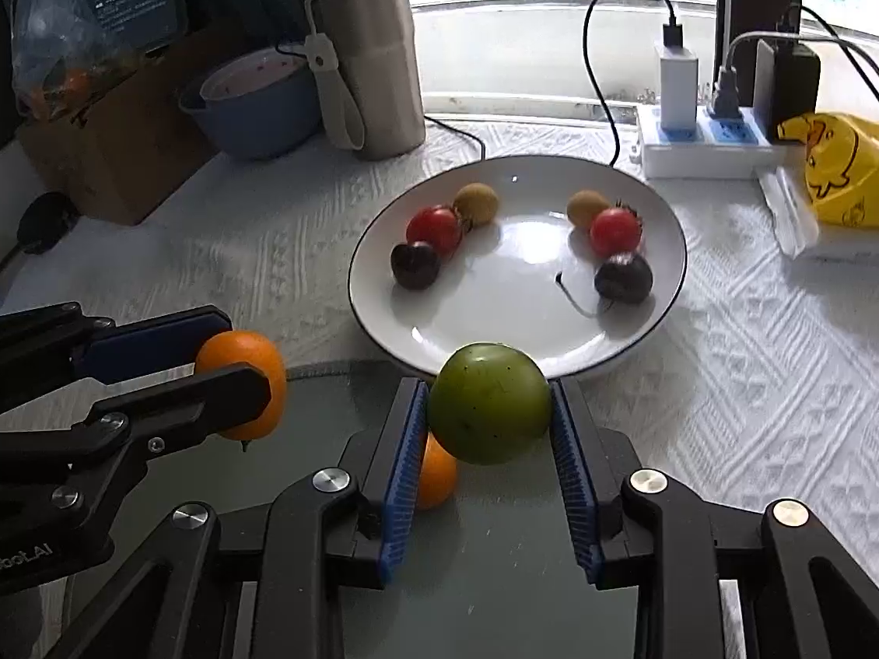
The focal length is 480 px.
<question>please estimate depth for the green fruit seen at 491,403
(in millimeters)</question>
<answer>Around 110 millimeters.</answer>
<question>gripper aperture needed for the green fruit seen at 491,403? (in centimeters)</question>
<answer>Around 3.1 centimeters.</answer>
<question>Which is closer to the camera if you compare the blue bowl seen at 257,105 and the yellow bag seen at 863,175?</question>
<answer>The yellow bag.</answer>
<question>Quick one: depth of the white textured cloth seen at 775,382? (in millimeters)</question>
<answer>Around 191 millimeters.</answer>
